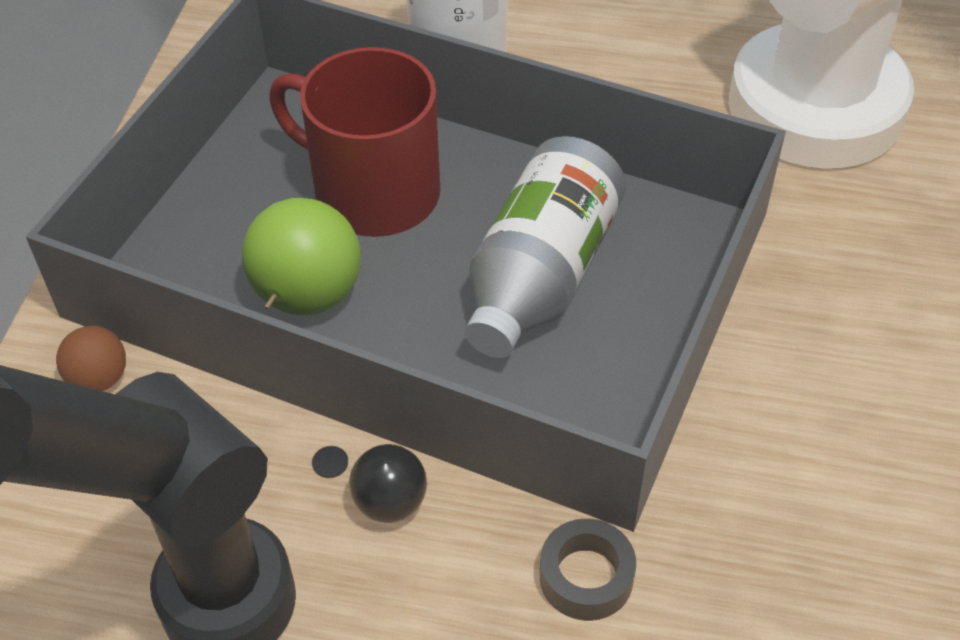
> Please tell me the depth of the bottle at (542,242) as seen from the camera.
roughly 75.9 centimetres
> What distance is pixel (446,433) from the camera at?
roughly 71.9 centimetres
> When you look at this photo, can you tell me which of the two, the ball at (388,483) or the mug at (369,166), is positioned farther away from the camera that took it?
the mug
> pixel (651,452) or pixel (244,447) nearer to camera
pixel (244,447)
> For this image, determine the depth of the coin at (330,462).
roughly 74.1 centimetres
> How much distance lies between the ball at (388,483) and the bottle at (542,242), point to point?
roughly 17.2 centimetres
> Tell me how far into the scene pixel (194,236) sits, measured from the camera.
roughly 84.9 centimetres
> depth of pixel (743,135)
roughly 81.2 centimetres
